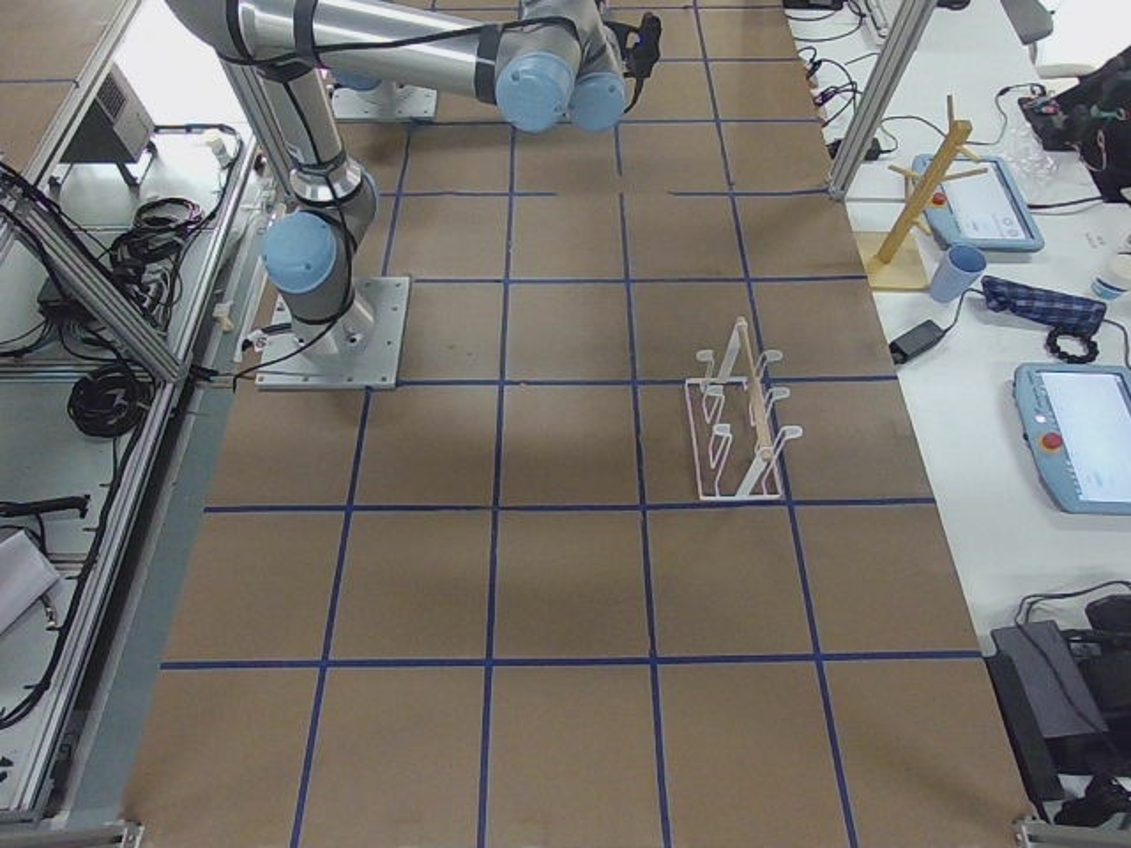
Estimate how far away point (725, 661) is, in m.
0.941
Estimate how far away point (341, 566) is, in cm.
101.6
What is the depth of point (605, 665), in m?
0.941
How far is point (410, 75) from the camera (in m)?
0.704
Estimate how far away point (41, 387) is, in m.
1.952
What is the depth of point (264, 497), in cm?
107.1
